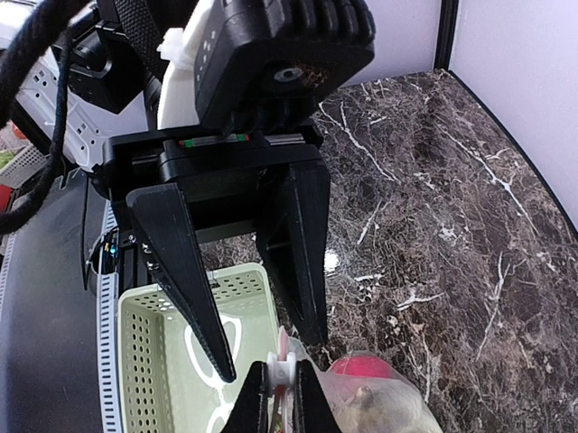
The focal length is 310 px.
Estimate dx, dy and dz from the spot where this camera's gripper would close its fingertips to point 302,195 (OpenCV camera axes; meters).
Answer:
(0.009, -0.061, 0.033)

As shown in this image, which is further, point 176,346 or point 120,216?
point 176,346

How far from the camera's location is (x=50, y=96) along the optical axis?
31.7 centimetres

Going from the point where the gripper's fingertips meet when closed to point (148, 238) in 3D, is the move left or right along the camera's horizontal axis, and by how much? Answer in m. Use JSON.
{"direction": "left", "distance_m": 0.047}

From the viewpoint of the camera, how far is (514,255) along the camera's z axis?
37.9 cm

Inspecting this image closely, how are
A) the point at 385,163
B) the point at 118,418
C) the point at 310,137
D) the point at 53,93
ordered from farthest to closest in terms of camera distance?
1. the point at 385,163
2. the point at 118,418
3. the point at 53,93
4. the point at 310,137

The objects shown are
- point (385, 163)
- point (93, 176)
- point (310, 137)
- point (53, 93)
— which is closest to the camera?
point (310, 137)

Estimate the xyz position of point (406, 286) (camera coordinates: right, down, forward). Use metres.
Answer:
(0.175, 0.095, 0.396)

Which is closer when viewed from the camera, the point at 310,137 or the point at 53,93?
the point at 310,137

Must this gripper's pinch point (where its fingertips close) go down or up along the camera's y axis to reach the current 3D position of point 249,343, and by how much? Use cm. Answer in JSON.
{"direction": "down", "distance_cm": 11.7}

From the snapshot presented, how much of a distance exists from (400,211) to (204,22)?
0.442 m

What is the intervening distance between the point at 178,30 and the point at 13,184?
0.974 m

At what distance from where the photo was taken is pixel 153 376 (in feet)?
1.199

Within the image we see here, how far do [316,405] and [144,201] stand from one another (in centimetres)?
8.6

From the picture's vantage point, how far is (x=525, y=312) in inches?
13.12

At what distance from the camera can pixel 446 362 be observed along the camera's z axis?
1.087 ft

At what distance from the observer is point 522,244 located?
15.10 inches

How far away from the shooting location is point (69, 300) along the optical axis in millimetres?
478

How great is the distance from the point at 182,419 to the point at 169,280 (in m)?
0.362

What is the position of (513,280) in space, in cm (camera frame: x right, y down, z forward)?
(34.4, 9.3, 36.1)

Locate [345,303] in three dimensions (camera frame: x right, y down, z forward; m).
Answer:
(0.088, 0.117, 0.401)

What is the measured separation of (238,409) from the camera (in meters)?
0.065

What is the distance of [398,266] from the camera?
1.356 ft

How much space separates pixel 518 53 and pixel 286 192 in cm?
60.7

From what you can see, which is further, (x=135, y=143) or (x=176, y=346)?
(x=176, y=346)

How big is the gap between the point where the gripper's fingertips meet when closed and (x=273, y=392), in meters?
0.009

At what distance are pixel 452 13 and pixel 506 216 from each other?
488mm
